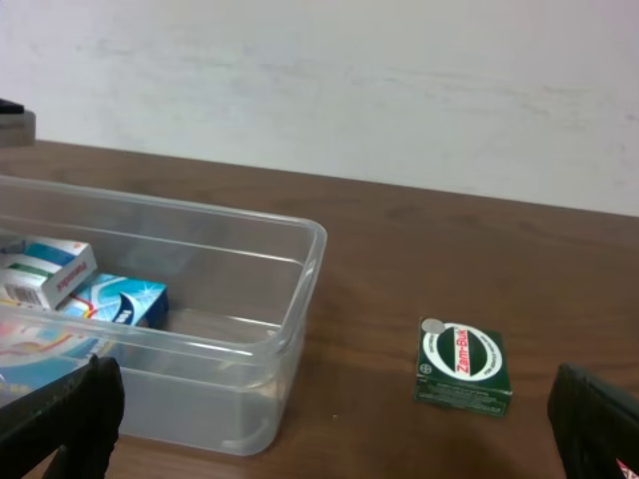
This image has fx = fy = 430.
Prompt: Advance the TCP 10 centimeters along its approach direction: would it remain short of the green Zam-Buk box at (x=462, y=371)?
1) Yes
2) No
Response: 1)

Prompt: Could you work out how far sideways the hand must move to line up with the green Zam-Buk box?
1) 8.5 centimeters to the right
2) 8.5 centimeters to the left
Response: 1)

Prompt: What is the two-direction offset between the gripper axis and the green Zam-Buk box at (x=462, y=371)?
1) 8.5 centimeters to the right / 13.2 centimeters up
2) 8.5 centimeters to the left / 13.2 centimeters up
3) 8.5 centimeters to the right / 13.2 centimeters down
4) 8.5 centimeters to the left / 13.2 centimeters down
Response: 3)

